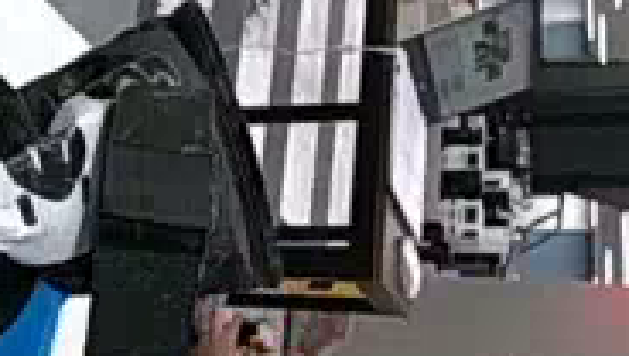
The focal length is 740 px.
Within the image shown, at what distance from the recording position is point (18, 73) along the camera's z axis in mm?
603

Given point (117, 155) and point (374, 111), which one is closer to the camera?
point (117, 155)

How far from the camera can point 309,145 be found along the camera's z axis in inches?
165.73

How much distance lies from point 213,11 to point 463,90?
1.743 metres

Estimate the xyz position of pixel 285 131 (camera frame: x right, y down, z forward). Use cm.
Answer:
(-15.4, -23.3, 379.3)

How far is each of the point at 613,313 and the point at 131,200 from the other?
2.291 metres

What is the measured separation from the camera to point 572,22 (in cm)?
970.1

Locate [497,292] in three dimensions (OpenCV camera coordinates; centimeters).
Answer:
(57.8, 36.6, 237.4)

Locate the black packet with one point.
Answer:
(15, 207)

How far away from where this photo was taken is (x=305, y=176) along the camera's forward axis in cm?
410.4

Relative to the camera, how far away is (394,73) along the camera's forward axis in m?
1.206

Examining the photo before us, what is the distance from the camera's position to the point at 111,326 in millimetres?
172

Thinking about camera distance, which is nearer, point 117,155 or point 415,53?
point 117,155

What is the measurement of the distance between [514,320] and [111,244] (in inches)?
90.54

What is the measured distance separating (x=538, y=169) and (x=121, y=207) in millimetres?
1809

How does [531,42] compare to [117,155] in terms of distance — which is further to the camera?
[531,42]

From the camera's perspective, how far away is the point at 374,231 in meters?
1.153

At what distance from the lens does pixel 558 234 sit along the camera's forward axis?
845.6 centimetres
